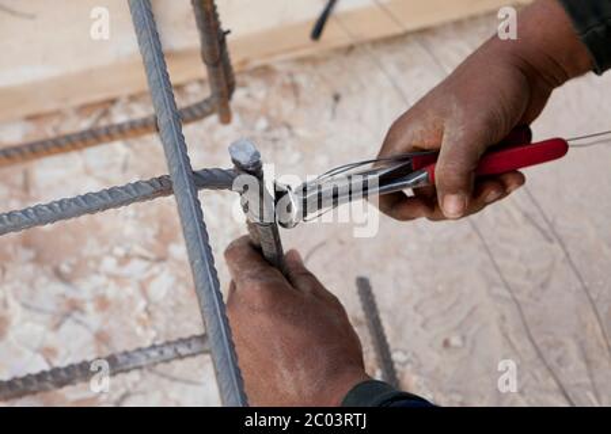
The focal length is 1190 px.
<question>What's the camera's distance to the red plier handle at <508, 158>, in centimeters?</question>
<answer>90.8 cm.</answer>
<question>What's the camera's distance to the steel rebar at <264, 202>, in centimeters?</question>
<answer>78.9 cm.</answer>
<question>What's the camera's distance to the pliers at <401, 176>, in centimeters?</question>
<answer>90.4 cm.</answer>
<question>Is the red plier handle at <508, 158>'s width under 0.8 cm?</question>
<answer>No.</answer>
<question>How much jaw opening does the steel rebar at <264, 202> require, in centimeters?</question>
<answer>Looks like 1.6 cm.</answer>
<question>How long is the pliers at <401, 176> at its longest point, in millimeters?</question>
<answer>It's about 222 mm long.</answer>
